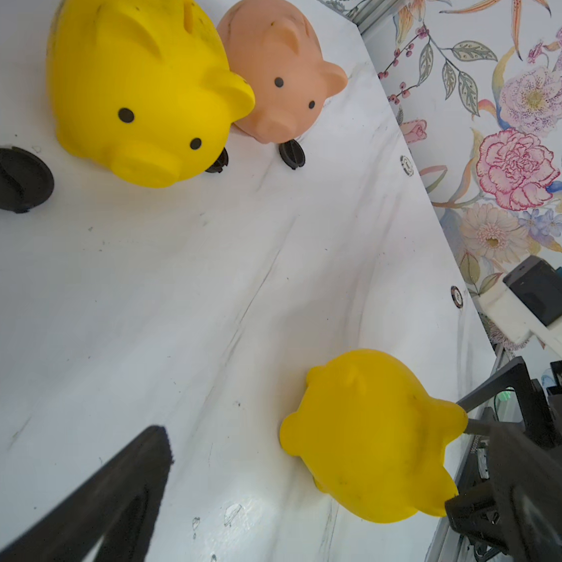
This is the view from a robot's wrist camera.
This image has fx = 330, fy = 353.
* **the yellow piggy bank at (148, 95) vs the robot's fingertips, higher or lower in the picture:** higher
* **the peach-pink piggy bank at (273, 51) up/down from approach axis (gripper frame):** up: 104 mm
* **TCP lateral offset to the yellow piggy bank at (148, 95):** left: 93 mm
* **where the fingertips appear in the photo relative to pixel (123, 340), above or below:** below
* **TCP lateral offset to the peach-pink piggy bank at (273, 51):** left: 44 mm
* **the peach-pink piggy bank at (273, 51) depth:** 258 mm
